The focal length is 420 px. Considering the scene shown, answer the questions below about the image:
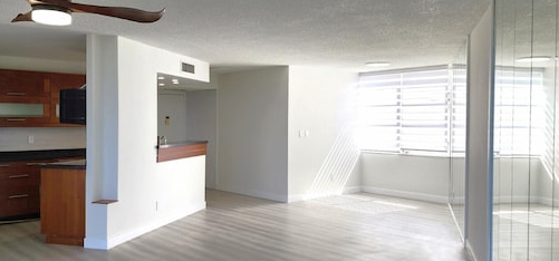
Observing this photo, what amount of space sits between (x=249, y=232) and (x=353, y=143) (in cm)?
364

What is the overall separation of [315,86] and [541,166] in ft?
17.6

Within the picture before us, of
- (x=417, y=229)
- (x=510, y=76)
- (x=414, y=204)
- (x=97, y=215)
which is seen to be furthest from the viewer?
(x=414, y=204)

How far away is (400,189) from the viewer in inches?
305

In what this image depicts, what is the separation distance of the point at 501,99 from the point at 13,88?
5.84 meters

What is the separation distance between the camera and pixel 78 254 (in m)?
4.09

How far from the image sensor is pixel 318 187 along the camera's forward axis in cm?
754

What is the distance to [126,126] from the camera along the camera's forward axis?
462cm

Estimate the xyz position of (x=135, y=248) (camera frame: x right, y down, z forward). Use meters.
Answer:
(-1.52, 1.24, 4.34)

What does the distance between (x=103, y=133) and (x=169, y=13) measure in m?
1.75

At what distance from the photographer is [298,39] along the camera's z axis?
15.4 feet

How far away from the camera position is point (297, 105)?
716 centimetres

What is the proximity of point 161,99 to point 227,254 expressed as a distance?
4796 mm

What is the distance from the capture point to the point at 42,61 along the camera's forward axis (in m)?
6.20

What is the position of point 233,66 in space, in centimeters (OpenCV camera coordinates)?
(-76, -107, 692)

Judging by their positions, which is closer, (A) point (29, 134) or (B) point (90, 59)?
(B) point (90, 59)

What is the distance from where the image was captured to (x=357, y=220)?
5.80 m

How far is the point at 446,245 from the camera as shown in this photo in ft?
15.4

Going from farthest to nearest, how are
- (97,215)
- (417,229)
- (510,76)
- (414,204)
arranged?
(414,204) → (417,229) → (97,215) → (510,76)

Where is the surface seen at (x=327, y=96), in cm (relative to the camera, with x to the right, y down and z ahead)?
(85, -61, 763)

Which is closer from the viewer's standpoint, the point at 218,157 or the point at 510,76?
the point at 510,76

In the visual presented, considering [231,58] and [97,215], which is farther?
[231,58]

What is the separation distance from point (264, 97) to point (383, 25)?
3528mm
